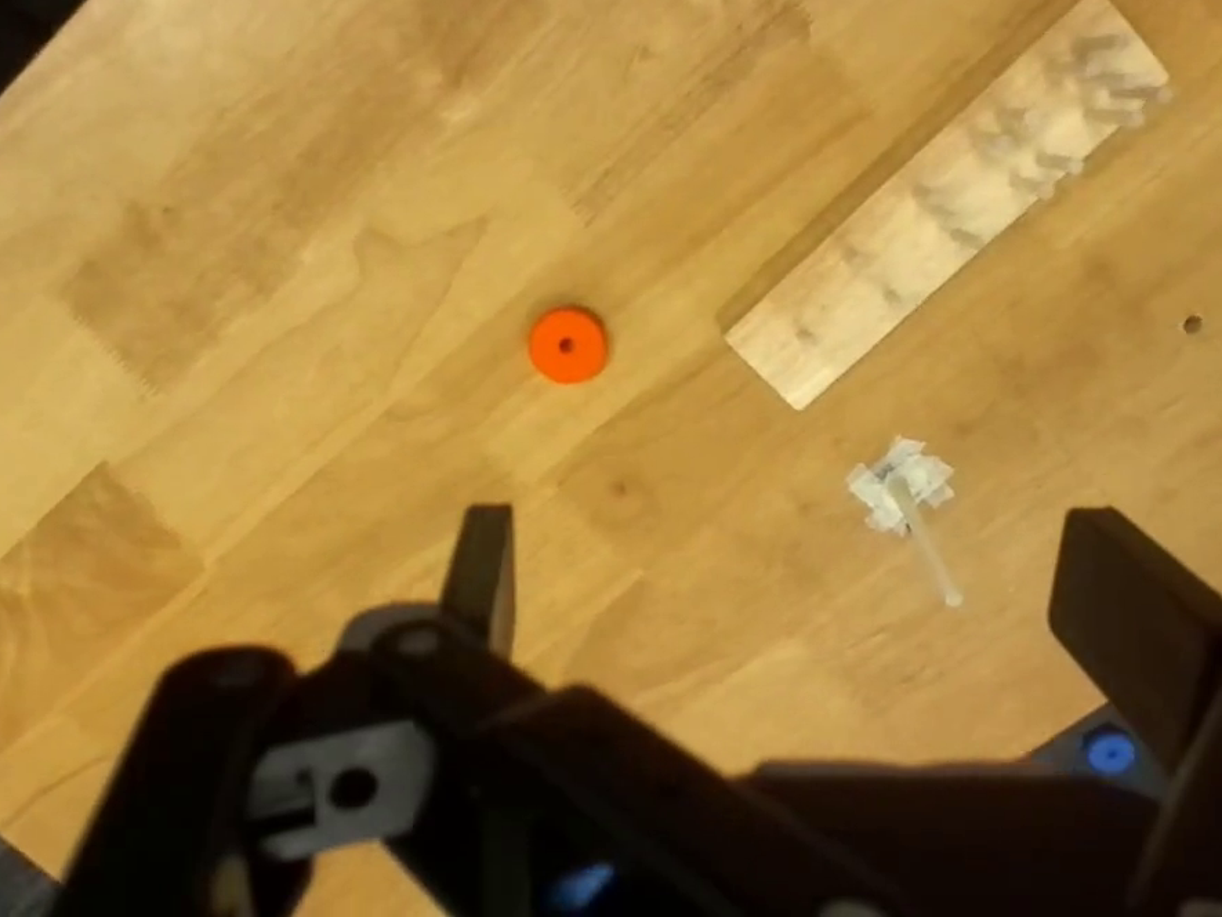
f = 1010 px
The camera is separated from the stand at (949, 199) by 45.8 centimeters.
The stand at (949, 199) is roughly 5.4 centimeters across.
